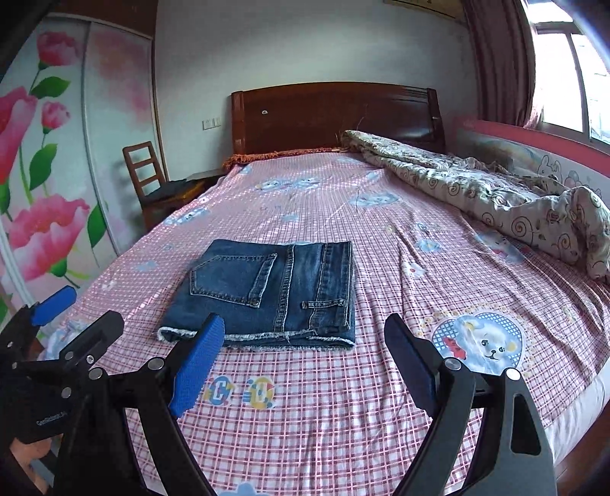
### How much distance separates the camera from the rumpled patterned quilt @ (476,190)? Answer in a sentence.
The rumpled patterned quilt @ (476,190) appears at a camera distance of 55.2 centimetres.

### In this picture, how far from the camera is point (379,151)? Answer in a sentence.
From the viewpoint of this photo, point (379,151) is 114.7 centimetres away.

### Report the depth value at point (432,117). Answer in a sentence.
The z-distance from the camera to point (432,117) is 157.9 centimetres.

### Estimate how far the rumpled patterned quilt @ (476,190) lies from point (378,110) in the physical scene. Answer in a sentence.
A string stretched from point (378,110) to the rumpled patterned quilt @ (476,190) would measure 143.7 centimetres.

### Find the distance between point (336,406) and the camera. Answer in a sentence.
Along the camera's viewing axis, point (336,406) is 20.0 centimetres out.

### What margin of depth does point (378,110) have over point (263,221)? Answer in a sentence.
The range offset of point (378,110) beyond point (263,221) is 96.6 centimetres.

